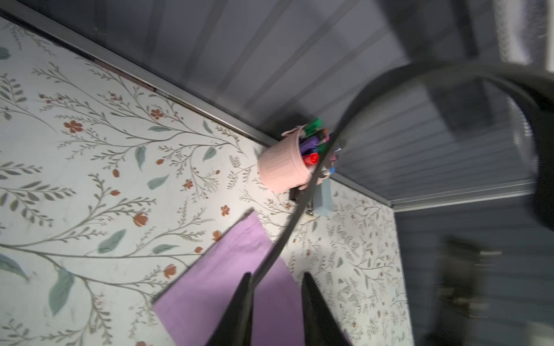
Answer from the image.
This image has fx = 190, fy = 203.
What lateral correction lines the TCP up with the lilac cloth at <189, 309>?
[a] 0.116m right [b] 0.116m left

b

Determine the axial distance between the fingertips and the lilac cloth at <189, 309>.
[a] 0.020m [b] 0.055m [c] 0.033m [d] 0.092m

d

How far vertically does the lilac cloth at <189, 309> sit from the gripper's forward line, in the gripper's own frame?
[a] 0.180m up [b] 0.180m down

b

